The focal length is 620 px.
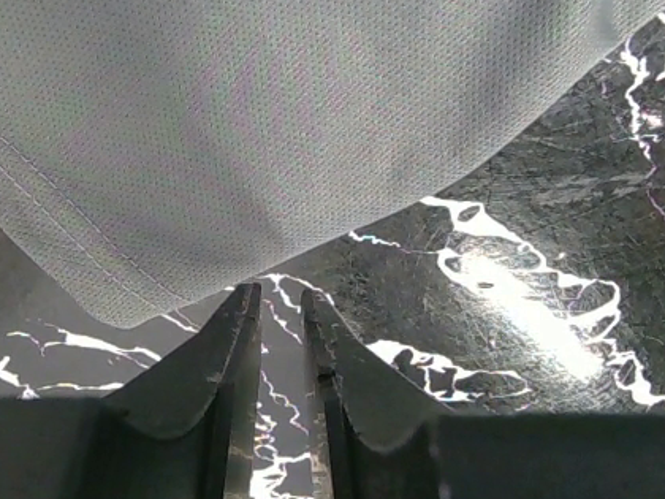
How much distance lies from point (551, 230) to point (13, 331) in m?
0.171

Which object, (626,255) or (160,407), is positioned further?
(626,255)

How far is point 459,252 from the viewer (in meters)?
0.194

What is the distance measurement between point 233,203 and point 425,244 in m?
0.060

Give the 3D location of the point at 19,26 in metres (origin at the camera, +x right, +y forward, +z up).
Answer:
(-0.072, 0.135, 0.051)

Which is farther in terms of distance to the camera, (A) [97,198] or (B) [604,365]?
(B) [604,365]

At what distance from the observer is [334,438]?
8.1 cm

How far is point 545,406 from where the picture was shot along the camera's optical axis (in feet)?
0.815

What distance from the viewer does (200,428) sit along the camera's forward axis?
72 mm

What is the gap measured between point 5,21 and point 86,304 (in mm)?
83

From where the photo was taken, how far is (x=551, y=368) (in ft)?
0.770

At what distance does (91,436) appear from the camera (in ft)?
0.130

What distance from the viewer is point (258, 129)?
159mm

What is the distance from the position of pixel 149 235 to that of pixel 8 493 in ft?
0.483

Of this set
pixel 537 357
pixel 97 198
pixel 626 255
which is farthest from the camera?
pixel 537 357

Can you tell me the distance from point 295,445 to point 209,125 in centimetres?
13.9

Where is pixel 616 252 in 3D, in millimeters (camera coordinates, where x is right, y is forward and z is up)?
(91, 204, -1)

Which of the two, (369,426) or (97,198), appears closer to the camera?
(369,426)

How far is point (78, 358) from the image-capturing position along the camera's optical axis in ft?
0.654

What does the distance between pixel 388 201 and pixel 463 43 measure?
4.7 centimetres

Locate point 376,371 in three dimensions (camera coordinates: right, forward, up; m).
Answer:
(0.006, 0.095, -0.018)

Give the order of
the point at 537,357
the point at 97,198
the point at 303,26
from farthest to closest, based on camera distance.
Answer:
the point at 537,357
the point at 97,198
the point at 303,26

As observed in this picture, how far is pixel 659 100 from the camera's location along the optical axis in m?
0.171
